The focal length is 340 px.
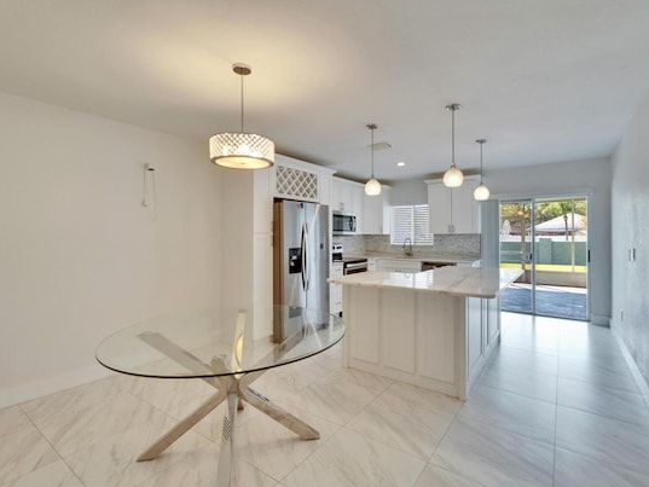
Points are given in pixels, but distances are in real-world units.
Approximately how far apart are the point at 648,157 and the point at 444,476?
2707 millimetres

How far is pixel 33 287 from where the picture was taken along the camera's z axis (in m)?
2.86

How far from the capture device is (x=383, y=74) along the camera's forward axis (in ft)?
7.47

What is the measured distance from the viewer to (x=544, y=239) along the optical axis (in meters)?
4.96

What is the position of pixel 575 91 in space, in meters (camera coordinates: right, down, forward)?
(1.92, -1.16, 2.47)

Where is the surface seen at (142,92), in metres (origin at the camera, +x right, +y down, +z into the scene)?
(-1.37, -1.14, 2.65)

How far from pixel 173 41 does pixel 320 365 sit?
9.19ft

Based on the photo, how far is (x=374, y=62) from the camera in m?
2.13

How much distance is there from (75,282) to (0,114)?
1.39 m

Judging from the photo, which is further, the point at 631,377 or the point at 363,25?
the point at 631,377

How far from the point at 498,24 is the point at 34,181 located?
3487 millimetres

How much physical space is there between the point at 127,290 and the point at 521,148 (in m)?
4.65

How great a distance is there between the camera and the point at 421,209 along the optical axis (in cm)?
618

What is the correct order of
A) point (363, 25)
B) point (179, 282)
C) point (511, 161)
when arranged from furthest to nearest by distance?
point (511, 161), point (179, 282), point (363, 25)

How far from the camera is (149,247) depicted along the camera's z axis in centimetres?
355

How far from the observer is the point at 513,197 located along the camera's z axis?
507 cm

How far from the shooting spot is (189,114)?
3092 millimetres

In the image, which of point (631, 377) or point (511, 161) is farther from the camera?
point (511, 161)

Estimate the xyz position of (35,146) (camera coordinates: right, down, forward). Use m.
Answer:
(-2.31, -0.77, 2.86)

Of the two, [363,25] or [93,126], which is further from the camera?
[93,126]

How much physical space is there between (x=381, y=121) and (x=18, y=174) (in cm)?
301

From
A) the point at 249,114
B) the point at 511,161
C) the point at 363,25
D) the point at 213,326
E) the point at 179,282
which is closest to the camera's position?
the point at 363,25

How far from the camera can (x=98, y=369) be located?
318cm
